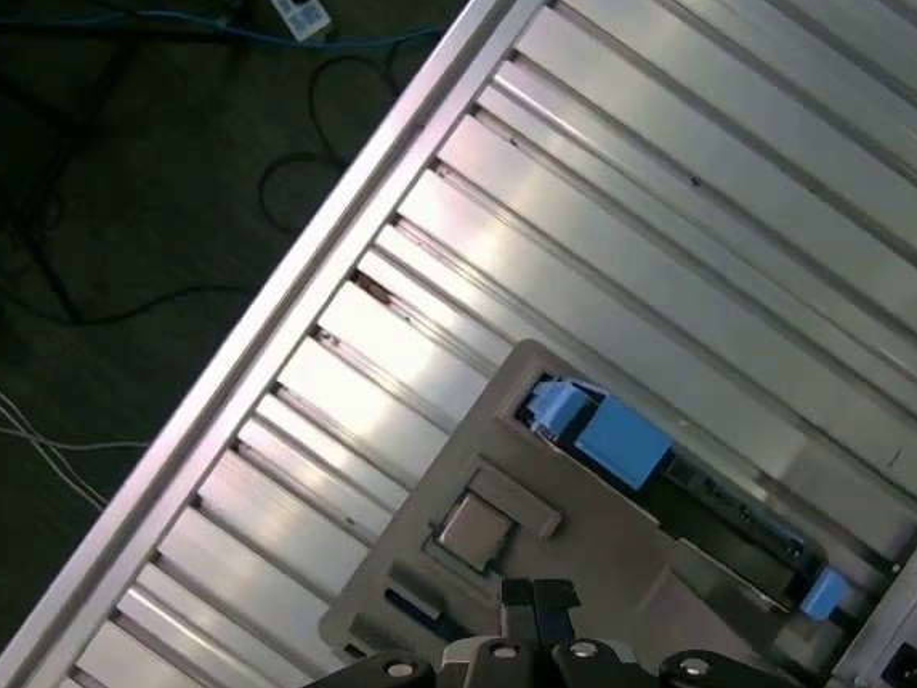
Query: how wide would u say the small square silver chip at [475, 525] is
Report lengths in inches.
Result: 1.3 in
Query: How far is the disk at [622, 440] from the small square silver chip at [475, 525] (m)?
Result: 0.163 m
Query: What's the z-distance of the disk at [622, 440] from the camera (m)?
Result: 0.209 m
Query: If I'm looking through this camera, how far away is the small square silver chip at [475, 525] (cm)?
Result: 35.0 cm
